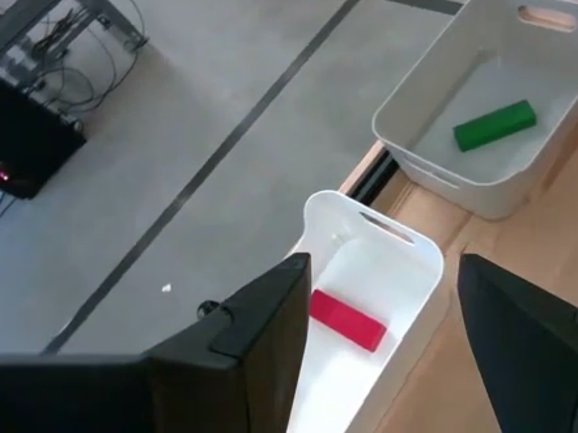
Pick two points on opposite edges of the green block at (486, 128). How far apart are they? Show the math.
Actual span ≈ 7.7 cm
Endpoints: (456, 140), (534, 110)
Apparent span = √((534 - 456)² + (140 - 110)²) = 84 px
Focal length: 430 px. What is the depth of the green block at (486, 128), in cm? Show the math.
Distance = focal length × actual span / apparent span = 430 × 7.7 / 84 = 39.4 cm
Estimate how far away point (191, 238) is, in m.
1.740
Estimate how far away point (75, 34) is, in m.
2.579
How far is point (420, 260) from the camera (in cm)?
36.3
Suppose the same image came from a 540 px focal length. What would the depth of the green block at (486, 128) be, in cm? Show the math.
Distance = focal length × actual span / apparent span = 540 × 7.7 / 84 = 49.5 cm
